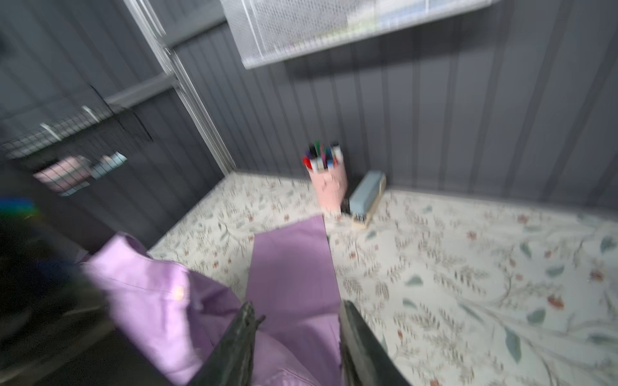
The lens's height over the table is 394 mm.
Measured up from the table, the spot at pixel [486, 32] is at 286 mm.
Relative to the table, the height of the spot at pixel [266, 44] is 368 mm.
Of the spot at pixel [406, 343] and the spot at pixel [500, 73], the spot at pixel [500, 73] is higher.
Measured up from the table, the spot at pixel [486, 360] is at 0 mm.
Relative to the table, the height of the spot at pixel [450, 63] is 252 mm.
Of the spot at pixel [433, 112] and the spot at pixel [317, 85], the spot at pixel [317, 85] is higher.
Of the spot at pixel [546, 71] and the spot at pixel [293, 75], the spot at pixel [546, 71] is lower.
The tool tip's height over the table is 300 mm.
